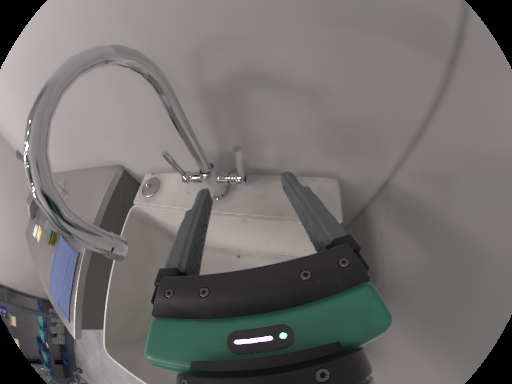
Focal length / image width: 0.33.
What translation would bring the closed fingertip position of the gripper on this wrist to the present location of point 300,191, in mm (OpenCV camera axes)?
(43, 4, -43)

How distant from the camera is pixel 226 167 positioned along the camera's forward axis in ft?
1.334

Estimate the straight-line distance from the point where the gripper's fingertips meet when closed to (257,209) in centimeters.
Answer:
19.4

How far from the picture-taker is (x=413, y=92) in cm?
15.1

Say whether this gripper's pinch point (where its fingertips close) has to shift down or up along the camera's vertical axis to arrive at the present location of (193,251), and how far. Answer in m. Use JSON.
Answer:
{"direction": "down", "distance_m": 0.040}

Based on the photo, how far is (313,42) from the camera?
0.145 meters

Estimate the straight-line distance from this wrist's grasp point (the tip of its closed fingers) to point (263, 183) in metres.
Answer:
0.221

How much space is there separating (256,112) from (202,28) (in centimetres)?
16.0

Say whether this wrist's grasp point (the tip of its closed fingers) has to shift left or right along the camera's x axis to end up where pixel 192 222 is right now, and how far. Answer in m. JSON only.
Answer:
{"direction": "left", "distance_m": 0.034}

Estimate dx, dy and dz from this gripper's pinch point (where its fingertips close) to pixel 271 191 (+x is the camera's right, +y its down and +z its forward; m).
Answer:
(0.044, 0.003, 0.206)

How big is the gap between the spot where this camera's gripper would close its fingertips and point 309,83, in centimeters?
17.4

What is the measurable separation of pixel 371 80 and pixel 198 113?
28.6 centimetres

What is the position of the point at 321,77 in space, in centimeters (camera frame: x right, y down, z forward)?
(9.0, -15.8, 18.7)

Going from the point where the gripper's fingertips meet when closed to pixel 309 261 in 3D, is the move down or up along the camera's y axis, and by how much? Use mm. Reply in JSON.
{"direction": "down", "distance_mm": 30}

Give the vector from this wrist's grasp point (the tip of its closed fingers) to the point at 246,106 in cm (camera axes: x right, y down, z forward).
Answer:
(-0.5, -13.3, 8.4)

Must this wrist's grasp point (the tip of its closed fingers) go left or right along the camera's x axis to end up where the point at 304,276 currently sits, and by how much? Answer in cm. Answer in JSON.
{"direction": "right", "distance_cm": 2.7}

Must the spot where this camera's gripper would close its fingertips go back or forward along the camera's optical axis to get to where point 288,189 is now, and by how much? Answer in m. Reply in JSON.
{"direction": "back", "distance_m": 0.025}

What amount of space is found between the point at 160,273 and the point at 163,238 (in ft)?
1.854

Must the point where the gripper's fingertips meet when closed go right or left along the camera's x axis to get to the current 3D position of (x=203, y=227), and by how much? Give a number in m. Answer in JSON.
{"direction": "left", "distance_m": 0.029}

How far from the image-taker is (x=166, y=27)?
13.0 cm
